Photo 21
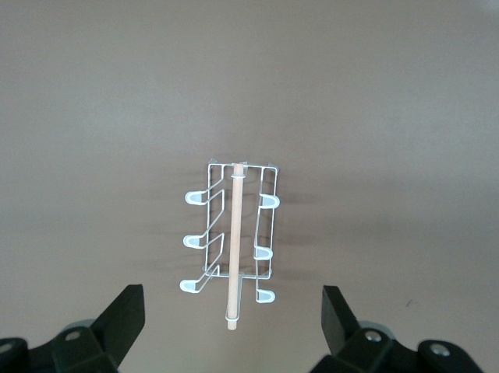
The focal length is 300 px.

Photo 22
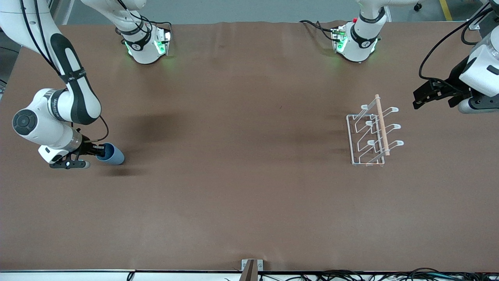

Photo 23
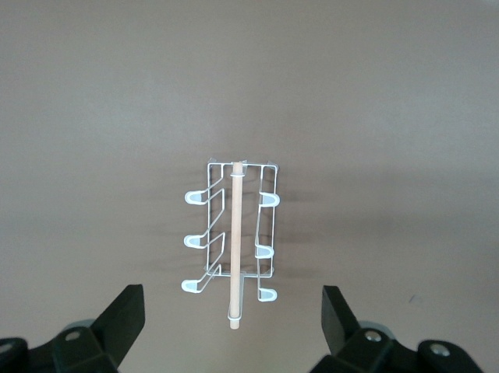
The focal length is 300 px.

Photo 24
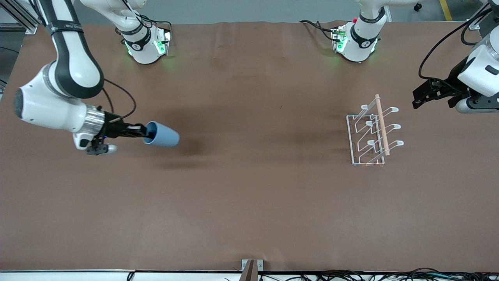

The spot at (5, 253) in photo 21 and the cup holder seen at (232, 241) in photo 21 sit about 20.6 inches from each other.
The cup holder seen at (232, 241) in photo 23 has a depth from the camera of 16.9 inches.
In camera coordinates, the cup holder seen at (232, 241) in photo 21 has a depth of 17.0 inches.
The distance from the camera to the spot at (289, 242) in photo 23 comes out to 24.0 inches.
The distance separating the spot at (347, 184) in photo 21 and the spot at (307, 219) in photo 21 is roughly 4.1 inches.
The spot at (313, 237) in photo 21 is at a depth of 24.0 inches.
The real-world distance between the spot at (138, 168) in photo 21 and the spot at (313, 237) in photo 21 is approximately 14.7 inches.
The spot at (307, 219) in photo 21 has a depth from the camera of 23.8 inches.
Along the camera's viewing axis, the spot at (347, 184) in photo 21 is 23.4 inches out.
